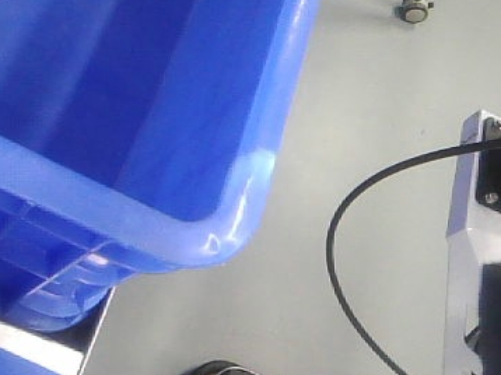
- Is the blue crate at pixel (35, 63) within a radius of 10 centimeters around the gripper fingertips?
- no
